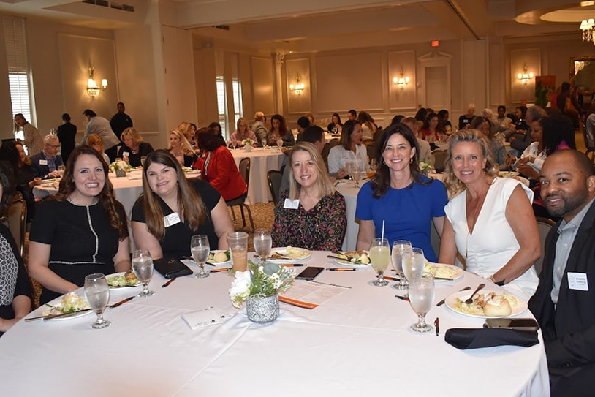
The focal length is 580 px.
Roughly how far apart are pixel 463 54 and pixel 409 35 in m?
1.78

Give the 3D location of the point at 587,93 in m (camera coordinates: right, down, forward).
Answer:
(10.19, -3.70, 20.42)

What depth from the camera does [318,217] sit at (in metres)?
3.24

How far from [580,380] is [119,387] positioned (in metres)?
1.36

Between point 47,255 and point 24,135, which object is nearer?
point 47,255

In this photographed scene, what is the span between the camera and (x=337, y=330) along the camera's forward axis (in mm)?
1784

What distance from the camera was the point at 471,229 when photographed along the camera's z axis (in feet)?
8.97

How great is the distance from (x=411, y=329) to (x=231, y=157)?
4.82 m

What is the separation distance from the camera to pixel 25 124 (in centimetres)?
1002

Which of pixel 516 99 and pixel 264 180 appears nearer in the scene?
pixel 264 180

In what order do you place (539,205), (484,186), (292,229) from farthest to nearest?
1. (539,205)
2. (292,229)
3. (484,186)

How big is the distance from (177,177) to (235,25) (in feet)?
44.2

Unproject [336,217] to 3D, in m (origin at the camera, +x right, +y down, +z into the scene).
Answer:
(0.22, 0.11, 3.23)

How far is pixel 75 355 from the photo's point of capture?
167 cm

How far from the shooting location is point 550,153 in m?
4.72

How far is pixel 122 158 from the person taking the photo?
761cm

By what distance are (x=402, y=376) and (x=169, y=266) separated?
1277 mm

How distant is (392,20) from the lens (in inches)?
596

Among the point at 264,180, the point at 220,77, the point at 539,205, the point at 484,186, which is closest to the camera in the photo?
the point at 484,186

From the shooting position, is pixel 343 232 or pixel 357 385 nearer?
pixel 357 385

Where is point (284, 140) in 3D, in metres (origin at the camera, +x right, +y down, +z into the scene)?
(-0.24, -1.06, 10.54)

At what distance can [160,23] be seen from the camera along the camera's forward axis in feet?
39.1

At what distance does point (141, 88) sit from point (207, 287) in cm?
1090
